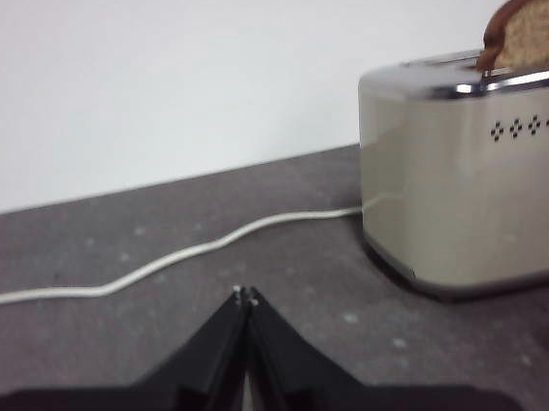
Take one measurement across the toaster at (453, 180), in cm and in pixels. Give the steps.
Physical span: about 22.3 cm
Edge pixels: (453, 54), (453, 297)
Span in the image = 297 - 54 = 243 px
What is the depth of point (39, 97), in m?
0.687
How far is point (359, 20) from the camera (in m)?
0.760
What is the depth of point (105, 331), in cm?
39.8
